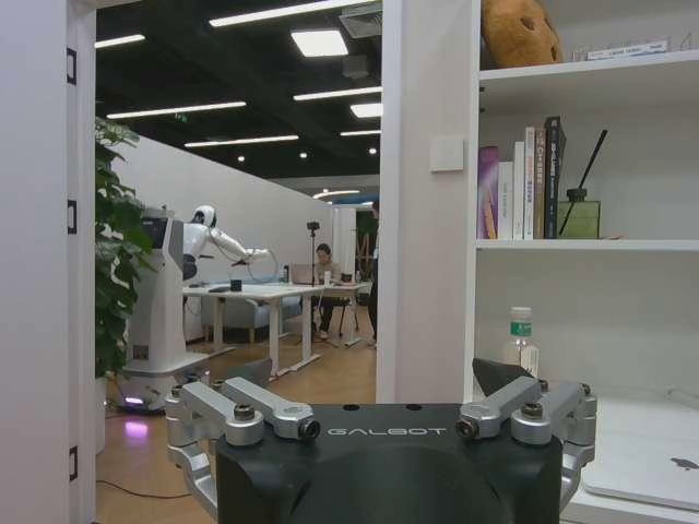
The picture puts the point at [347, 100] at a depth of 6.54 m.
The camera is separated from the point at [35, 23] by 1.43 m.
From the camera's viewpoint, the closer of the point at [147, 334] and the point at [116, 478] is the point at [116, 478].
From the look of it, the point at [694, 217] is 0.96 m from the camera.
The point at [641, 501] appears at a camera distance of 0.53 m.
